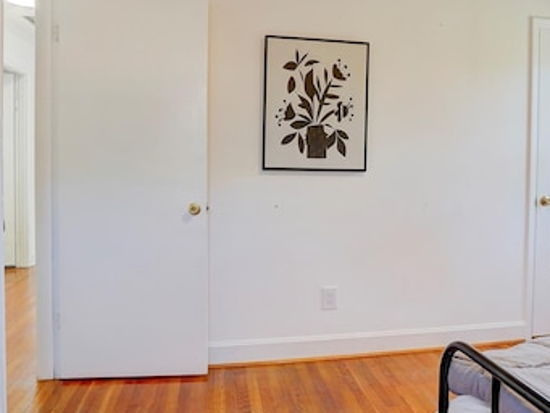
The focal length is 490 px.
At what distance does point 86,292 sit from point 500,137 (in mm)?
2591

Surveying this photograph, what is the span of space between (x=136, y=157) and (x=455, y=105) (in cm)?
191

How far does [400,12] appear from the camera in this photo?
2817 mm

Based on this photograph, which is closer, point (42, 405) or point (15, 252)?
point (42, 405)

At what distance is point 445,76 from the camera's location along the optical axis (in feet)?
9.48

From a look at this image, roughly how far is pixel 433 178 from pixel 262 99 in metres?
1.16

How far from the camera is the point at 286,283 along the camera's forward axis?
2.92 meters

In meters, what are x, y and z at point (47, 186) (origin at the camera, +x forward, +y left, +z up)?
(2.68, 1.15, 0.12)

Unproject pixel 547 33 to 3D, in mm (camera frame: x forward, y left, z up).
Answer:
(2897, -1774, 1129)

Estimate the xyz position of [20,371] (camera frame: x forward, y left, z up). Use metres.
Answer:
(2.91, 1.35, -0.88)

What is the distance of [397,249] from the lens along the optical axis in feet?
9.76

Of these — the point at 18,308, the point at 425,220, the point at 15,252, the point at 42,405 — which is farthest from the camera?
the point at 15,252

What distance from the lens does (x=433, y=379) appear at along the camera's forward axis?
2.62 meters

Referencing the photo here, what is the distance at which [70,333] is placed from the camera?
2.74m

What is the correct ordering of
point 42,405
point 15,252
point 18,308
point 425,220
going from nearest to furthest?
point 42,405
point 425,220
point 18,308
point 15,252

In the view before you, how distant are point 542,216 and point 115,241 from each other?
2.60 meters

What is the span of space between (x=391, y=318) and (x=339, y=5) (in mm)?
1925

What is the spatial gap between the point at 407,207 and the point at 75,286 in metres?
1.90

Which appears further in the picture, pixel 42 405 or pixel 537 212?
pixel 537 212

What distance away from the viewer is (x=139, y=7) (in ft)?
8.43

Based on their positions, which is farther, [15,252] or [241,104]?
[15,252]

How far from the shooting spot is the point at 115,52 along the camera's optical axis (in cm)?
259

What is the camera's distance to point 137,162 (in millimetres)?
2651
